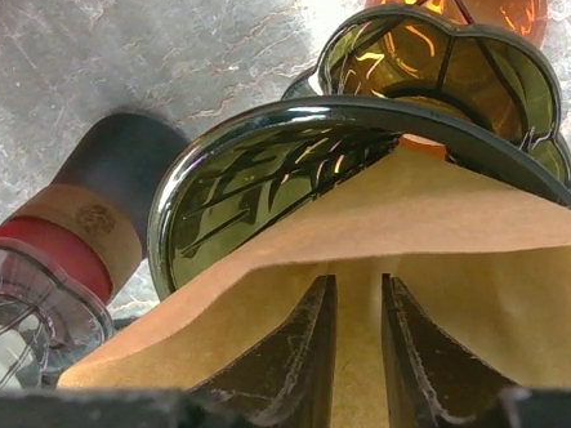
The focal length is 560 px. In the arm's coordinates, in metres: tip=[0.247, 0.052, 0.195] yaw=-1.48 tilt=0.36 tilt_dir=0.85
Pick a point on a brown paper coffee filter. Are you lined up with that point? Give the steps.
Brown paper coffee filter: pixel (532, 331)
Where the gripper would land: (357, 287)
Offset right in the picture ≈ 0.045 m
Offset up in the picture ≈ 0.003 m
Picture right, in the arm's axes = (cos(yaw), sin(yaw)) = (cos(-1.48), sin(-1.48)) = (0.091, -0.996)
Picture up, in the arm's axes = (-sin(yaw), cos(yaw)) = (0.996, 0.091)
Move = offset right * picture right + offset up * picture up = 0.045 * (0.091, -0.996) + 0.003 * (0.996, 0.091) = (0.007, -0.045) m
Target = tip + move = (0.247, 0.052) + (0.007, -0.045) = (0.254, 0.007) m
Length of the move = sqrt(0.007^2 + (-0.045)^2) = 0.046 m
Lined up (within 0.02 m)? 0.046 >= 0.02, so no
